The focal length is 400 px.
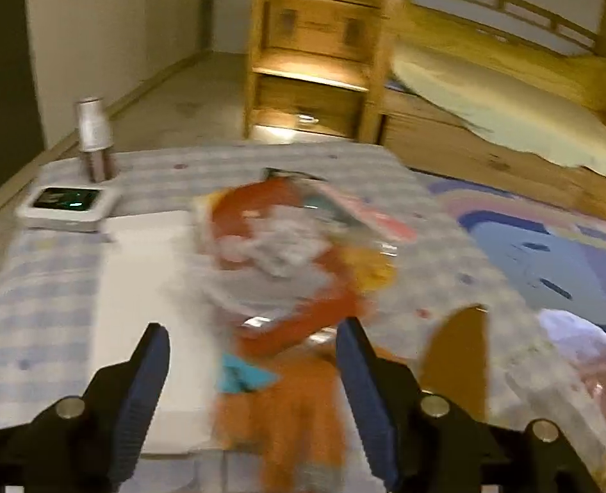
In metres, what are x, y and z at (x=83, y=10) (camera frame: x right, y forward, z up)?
(-0.752, 1.058, 0.846)

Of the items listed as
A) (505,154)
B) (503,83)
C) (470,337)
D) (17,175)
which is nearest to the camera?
(470,337)

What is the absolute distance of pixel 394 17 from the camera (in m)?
1.113

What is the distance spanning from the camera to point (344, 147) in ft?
1.683

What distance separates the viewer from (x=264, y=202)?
27.1 centimetres

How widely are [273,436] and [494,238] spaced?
3.863 feet

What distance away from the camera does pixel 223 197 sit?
0.285 m

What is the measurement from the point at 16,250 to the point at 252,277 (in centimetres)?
23.4

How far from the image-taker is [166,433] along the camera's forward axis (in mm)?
194

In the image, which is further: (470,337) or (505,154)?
(505,154)

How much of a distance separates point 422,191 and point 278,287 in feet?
0.981

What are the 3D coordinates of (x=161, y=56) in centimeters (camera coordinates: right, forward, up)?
(-72.0, 181.2, 100.4)

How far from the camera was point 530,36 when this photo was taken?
2.179 meters

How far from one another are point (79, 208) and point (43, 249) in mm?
50

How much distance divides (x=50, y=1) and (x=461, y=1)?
2.418 metres

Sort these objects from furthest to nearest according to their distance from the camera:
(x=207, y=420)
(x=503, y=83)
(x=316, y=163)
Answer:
(x=503, y=83) > (x=316, y=163) > (x=207, y=420)

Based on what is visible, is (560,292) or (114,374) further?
(560,292)

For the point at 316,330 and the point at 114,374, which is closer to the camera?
the point at 114,374

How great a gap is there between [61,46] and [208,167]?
107.0 cm

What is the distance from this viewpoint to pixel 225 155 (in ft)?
1.478

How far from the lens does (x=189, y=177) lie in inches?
15.90

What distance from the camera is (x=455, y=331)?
0.903 ft

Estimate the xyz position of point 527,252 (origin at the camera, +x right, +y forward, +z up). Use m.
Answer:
(0.740, 1.145, -0.022)
